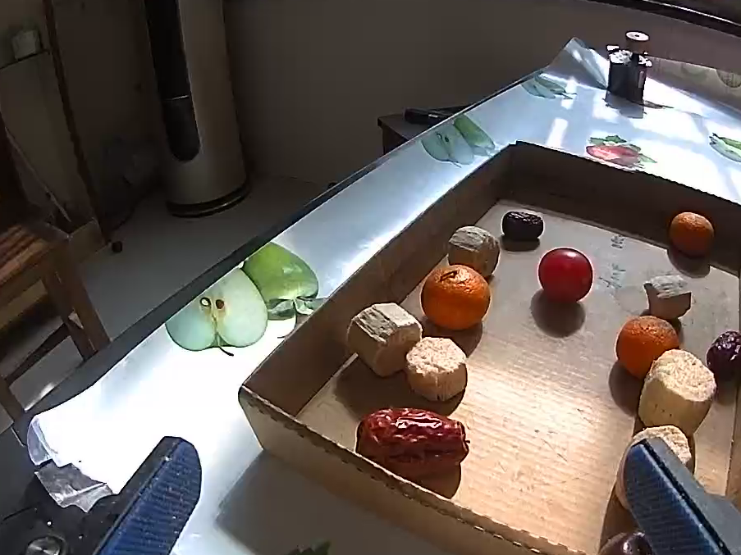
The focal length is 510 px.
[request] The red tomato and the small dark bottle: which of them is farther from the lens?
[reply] the small dark bottle
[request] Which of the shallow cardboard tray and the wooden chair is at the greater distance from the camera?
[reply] the wooden chair
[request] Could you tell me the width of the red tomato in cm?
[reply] roughly 3.1 cm
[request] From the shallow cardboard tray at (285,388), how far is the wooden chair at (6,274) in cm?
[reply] roughly 100.1 cm
